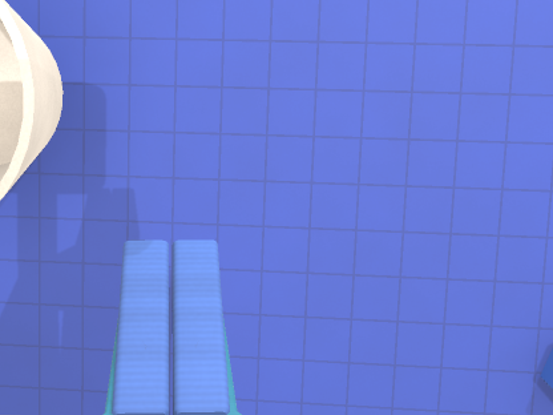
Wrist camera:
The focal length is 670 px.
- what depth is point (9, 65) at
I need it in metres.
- Approximately 0.251m
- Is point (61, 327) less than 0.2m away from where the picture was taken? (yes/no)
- No
